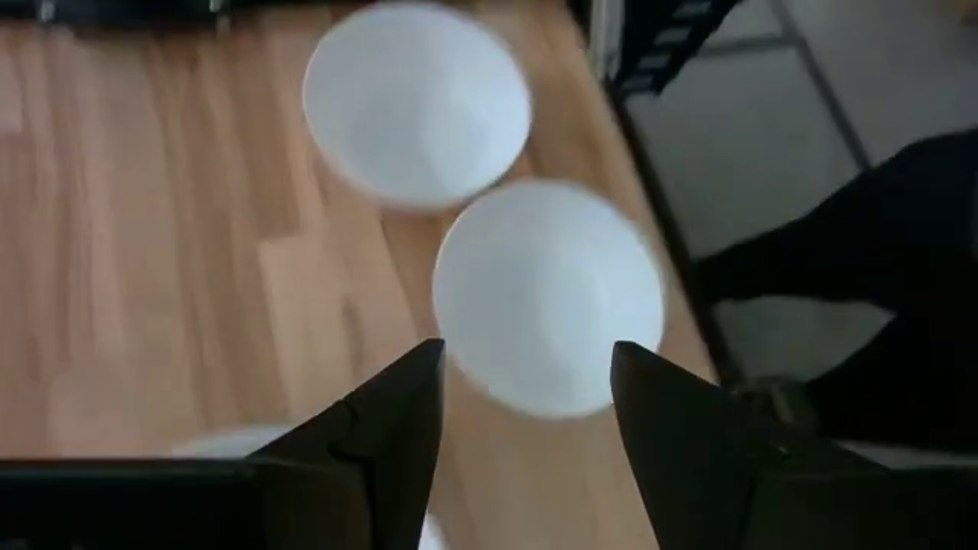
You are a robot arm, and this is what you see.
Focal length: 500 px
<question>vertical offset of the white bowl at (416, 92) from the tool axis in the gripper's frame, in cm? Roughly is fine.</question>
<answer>Go 6 cm up.</answer>
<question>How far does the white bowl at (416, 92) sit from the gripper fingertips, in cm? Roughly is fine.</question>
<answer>The gap is 32 cm.</answer>
